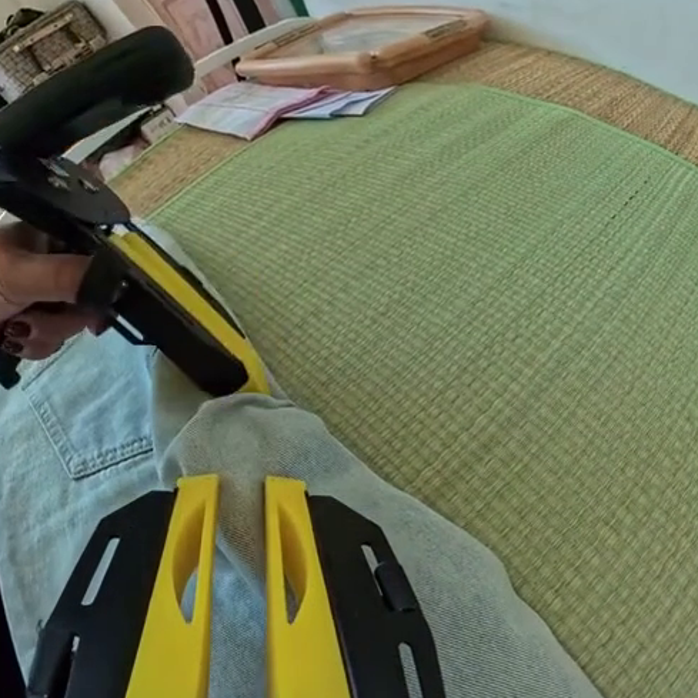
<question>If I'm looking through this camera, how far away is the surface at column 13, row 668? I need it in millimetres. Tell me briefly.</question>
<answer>Around 162 mm.</answer>
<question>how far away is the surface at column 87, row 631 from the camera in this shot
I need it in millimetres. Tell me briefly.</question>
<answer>It's about 48 mm away.</answer>
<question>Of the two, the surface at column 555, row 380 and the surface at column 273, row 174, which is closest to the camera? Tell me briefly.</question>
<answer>The surface at column 555, row 380.</answer>
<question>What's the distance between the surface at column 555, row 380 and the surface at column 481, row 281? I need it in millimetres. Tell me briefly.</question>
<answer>It comes to 90 mm.</answer>
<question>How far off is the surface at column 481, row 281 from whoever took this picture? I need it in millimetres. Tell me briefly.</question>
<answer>293 mm, roughly.</answer>
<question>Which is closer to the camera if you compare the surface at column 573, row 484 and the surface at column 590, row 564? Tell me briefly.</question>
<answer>The surface at column 590, row 564 is the nearer one.</answer>
